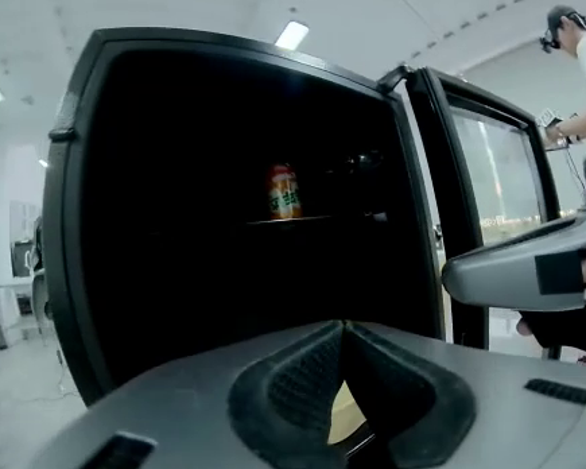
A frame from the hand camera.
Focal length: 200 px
- Please tell me the depth of the container at pixel column 284, row 193 as seen from the camera. In cm, please. Leave out the unit.
= 35.6
- Looking at this photo, what's the depth of the point at column 272, row 194? In cm, please. Leave out the unit.
= 35.6
- Guess how far the point at column 431, row 72 is from the lens. In cm, please. Leave out the unit.
= 17.8
